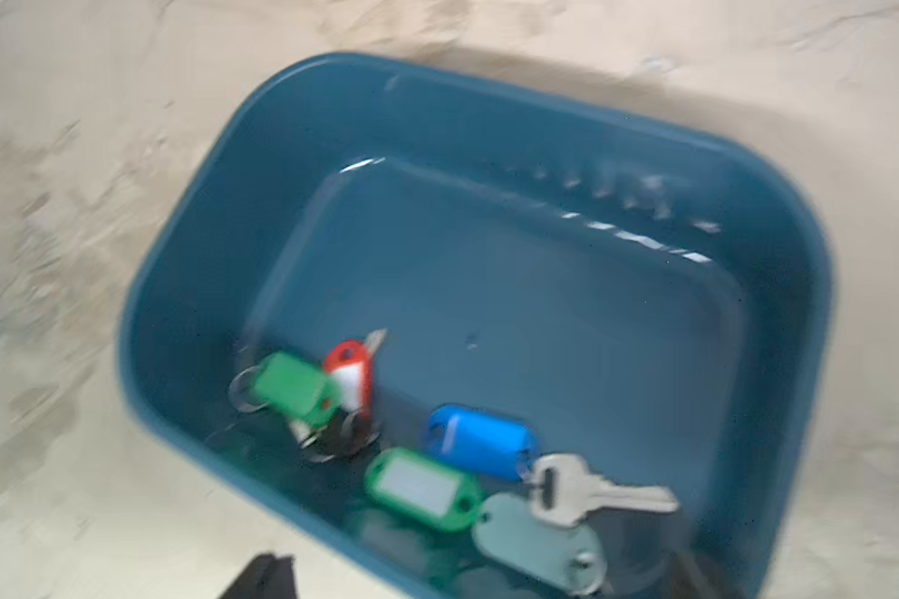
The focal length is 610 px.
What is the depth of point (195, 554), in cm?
27.0
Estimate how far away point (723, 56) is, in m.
0.30
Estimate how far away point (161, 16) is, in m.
0.43
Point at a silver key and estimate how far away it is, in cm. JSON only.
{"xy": [568, 493], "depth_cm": 23.7}
